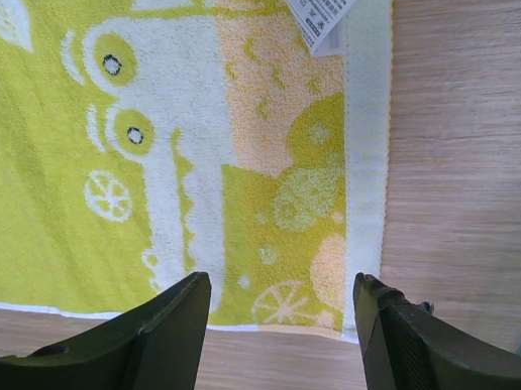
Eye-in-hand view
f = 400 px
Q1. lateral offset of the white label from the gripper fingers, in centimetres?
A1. Right 1.5 centimetres

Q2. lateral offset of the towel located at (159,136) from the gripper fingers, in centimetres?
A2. Left 6.6 centimetres

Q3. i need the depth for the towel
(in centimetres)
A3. Around 20.9 centimetres

